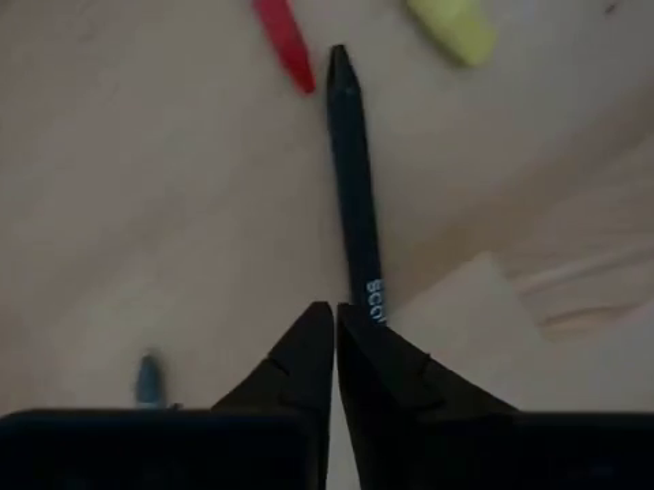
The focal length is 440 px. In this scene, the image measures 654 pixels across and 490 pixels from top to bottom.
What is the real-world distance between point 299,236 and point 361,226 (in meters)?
0.02

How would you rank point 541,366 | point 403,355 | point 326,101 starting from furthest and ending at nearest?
point 541,366 > point 326,101 > point 403,355

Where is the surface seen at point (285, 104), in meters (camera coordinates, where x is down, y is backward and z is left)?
(-0.039, -0.122, 0.012)

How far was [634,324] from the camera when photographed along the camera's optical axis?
0.15m

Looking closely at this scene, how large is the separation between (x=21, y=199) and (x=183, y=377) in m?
0.07

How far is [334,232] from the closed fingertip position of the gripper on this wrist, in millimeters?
33

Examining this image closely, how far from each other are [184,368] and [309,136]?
0.08 metres

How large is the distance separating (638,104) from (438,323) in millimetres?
85

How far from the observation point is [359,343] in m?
0.08

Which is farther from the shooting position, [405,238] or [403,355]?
[405,238]

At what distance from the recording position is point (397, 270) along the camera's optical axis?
0.450 ft

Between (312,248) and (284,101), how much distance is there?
4.3 centimetres

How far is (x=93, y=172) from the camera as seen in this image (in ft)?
0.40

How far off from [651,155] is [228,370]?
14.4 centimetres

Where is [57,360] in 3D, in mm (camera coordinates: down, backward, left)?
(37, -135, 86)

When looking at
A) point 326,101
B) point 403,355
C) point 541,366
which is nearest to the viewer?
point 403,355

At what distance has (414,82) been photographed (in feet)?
0.40

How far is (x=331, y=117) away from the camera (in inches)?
4.73

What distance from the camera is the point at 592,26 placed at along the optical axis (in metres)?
0.12

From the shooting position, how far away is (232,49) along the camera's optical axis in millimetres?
117

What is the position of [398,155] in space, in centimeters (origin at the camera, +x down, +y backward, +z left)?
(-2.6, -12.8, -2.0)

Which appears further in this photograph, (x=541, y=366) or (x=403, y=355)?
(x=541, y=366)

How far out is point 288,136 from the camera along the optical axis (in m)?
0.12

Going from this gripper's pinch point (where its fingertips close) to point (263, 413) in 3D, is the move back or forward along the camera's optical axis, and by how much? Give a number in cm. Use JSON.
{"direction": "back", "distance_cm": 7.4}

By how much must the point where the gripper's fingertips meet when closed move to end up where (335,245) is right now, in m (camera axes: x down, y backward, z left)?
(-0.020, -0.024, 0.000)

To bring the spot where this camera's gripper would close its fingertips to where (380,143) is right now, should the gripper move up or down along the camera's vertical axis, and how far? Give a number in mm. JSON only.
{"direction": "up", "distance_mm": 49}
